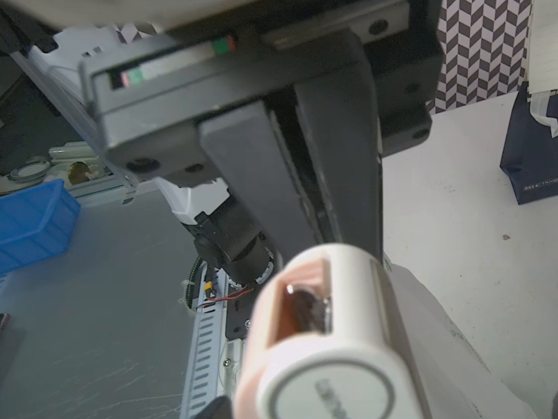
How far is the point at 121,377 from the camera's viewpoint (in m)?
0.527

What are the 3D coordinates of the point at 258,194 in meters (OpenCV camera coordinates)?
(-0.004, -0.003, 0.095)

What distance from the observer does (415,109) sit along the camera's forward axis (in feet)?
0.389

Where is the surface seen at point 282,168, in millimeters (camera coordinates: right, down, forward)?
(2, -10, 93)

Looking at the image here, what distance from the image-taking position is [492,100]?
654mm

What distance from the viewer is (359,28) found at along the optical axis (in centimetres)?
9.6

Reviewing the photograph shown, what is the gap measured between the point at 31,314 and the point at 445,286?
2.099 ft

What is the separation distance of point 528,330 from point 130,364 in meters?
0.523

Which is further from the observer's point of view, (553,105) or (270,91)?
(553,105)

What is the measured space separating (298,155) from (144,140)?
3.8 cm

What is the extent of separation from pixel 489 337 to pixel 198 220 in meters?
0.380

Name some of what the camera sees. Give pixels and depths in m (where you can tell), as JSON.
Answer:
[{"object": "stapler", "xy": [333, 371]}, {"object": "navy bag", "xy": [553, 143], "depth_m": 0.402}]

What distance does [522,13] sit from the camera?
1.837ft

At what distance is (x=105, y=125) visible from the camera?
9.9cm

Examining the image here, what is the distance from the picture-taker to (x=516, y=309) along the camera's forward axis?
380 millimetres

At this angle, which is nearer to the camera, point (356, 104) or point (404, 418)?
point (404, 418)

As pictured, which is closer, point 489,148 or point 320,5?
point 320,5

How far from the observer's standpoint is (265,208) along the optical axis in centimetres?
9.6
